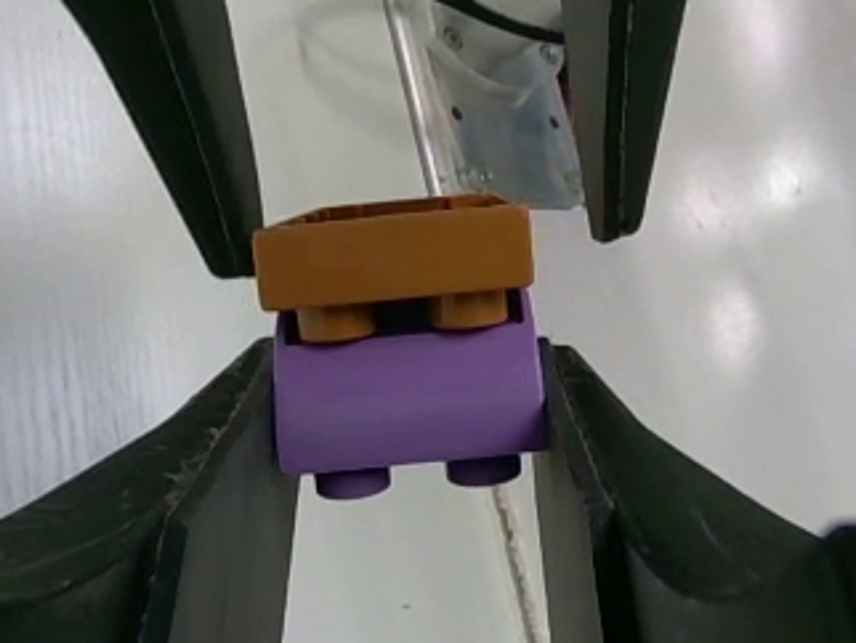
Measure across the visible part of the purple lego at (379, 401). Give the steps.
True size: about 3.1 cm
Edge pixels: (276, 412), (540, 385)
Apparent size = sqrt((540 - 276)^2 + (412 - 385)^2) = 265 px
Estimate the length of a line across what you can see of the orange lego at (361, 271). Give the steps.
True size: about 3.1 cm
Edge pixels: (259, 281), (529, 256)
Apparent size = sqrt((529 - 259)^2 + (281 - 256)^2) = 271 px
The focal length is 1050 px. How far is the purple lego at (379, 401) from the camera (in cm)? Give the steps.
Depth = focal length * true size / apparent size = 1050 * 3.1 / 265 = 12.3 cm
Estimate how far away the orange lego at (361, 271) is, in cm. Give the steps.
Depth = focal length * true size / apparent size = 1050 * 3.1 / 271 = 12.0 cm
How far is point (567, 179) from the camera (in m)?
0.469
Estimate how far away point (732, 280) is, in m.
0.533
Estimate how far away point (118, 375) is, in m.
0.309
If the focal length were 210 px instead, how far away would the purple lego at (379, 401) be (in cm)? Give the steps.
Depth = focal length * true size / apparent size = 210 * 3.1 / 265 = 2.5 cm
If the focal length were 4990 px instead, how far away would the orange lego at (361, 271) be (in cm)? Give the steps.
Depth = focal length * true size / apparent size = 4990 * 3.1 / 271 = 57.1 cm
